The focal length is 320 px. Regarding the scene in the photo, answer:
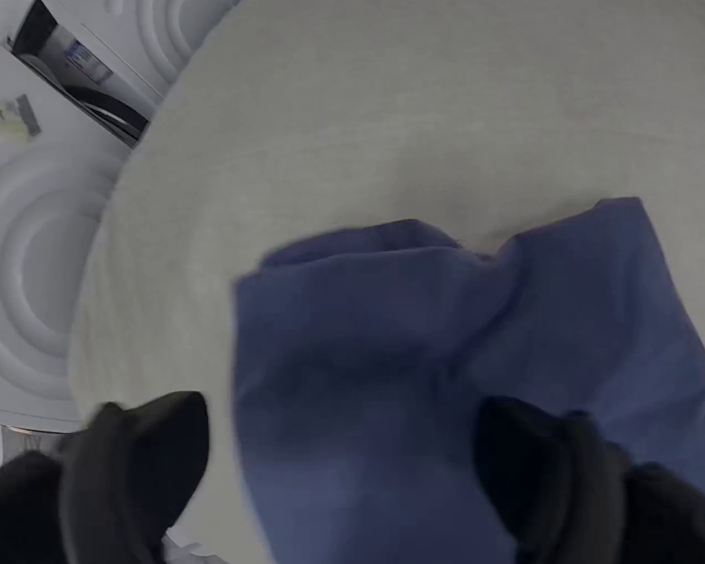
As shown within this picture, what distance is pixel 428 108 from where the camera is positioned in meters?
0.199

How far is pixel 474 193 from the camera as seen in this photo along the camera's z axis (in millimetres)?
172

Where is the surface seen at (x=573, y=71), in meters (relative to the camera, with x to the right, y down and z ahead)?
(0.169, -0.155, 0.163)

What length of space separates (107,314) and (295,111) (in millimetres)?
298

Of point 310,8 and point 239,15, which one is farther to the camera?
point 239,15

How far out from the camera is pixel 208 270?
0.233 metres

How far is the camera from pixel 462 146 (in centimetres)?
18.2

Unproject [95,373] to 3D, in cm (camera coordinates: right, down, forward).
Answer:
(-29.1, 11.1, 27.2)

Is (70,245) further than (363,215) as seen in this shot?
Yes

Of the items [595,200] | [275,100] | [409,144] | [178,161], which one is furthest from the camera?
[178,161]

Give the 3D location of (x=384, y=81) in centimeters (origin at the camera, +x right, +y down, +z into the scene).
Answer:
(2.7, -16.2, 22.2)

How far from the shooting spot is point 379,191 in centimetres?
19.5

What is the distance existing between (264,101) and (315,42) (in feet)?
0.316

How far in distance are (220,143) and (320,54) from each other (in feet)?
0.459

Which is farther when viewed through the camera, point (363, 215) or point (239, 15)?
point (239, 15)

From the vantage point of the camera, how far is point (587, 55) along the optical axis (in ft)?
0.528

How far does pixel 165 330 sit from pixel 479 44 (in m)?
0.361

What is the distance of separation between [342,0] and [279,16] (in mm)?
108

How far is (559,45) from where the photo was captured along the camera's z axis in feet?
0.565

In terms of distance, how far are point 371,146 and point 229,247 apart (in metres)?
0.132

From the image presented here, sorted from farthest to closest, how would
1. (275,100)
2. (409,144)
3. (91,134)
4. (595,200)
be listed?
(91,134) > (275,100) > (409,144) > (595,200)

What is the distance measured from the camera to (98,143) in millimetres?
399

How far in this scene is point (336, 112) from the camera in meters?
0.230
